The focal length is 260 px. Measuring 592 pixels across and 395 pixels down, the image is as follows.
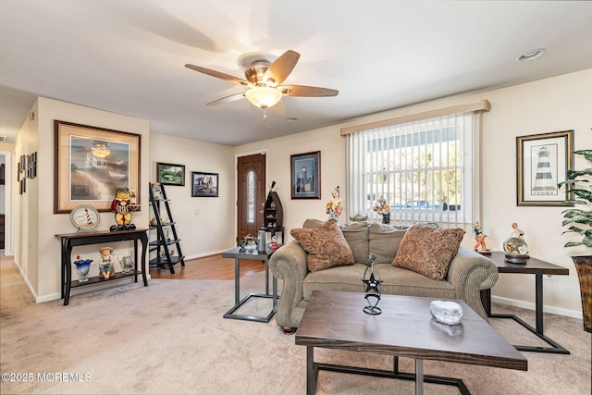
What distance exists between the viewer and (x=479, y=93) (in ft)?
9.89

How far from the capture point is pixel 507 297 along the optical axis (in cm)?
288

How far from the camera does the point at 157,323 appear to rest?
243cm

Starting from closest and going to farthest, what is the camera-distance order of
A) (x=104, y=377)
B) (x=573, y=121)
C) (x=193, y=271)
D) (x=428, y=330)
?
(x=428, y=330) → (x=104, y=377) → (x=573, y=121) → (x=193, y=271)

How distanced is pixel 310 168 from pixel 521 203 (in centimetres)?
286

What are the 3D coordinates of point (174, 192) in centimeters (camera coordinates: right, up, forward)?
(-234, 9, 498)

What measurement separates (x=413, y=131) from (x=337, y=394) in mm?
3051

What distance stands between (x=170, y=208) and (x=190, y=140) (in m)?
1.41

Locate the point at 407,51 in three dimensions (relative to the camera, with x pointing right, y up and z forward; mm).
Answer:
(926, 1215, 2148)

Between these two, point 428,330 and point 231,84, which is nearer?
point 428,330

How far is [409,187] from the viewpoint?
3439mm

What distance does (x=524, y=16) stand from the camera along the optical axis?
68.1 inches

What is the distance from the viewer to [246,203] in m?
5.71

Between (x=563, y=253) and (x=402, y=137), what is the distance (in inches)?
81.0

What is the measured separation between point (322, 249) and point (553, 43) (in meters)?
2.50

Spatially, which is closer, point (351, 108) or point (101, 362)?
point (101, 362)

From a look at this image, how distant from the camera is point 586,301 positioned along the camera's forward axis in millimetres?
2148

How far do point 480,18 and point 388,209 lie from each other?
212cm

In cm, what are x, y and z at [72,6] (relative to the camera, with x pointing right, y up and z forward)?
(-141, 120, 163)

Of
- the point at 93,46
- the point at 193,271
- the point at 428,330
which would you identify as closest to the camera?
the point at 428,330

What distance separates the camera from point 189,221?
5.18 meters

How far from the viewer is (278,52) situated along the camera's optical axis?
215 cm
